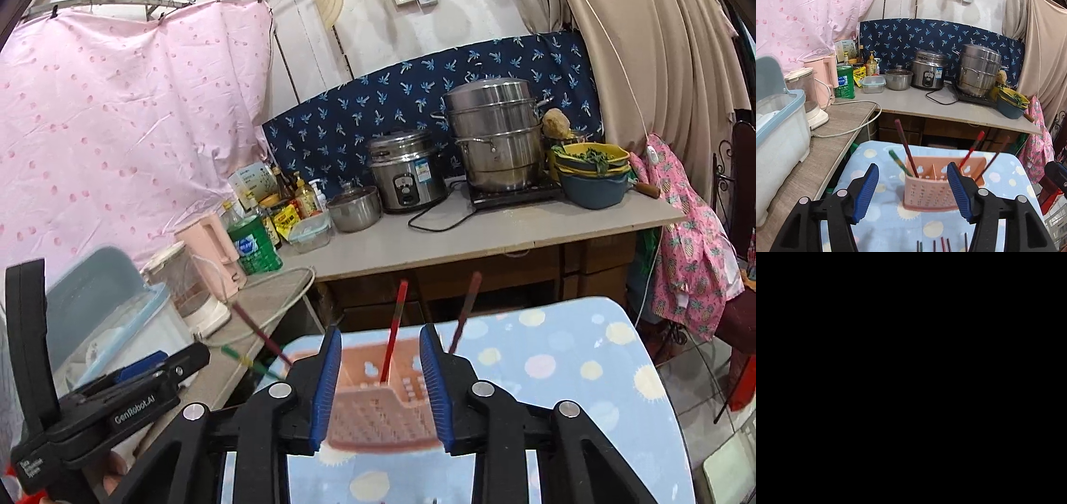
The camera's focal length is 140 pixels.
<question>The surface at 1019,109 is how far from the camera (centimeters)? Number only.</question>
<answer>68.0</answer>
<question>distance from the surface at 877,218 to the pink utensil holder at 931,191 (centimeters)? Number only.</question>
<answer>16.0</answer>
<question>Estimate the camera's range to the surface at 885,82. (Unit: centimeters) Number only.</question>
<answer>81.5</answer>
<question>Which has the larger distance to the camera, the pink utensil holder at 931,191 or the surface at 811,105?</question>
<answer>surface at 811,105</answer>
